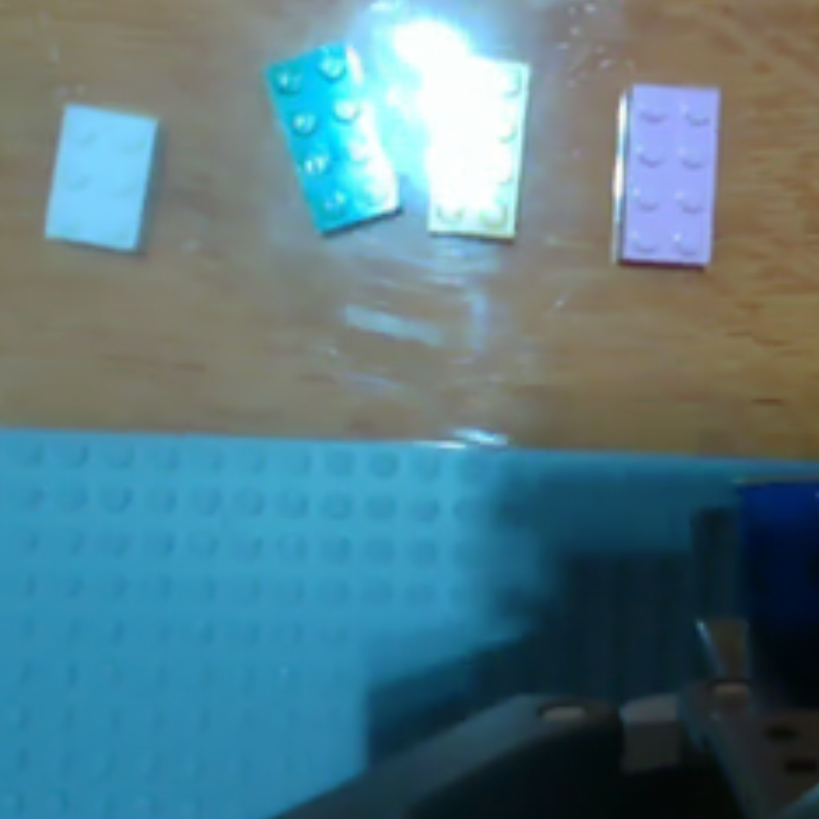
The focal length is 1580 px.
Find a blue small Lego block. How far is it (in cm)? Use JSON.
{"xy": [323, 99], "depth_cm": 28.4}
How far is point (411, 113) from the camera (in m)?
0.294
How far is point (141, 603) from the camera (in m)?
0.290
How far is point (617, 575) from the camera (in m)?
0.295
